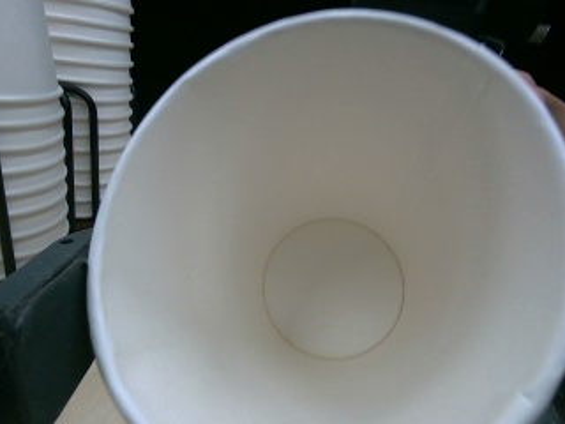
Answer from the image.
* **can see the cup:** true
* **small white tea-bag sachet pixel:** not found
* **the spot at pixel 97,99 depth estimate:** 293 millimeters
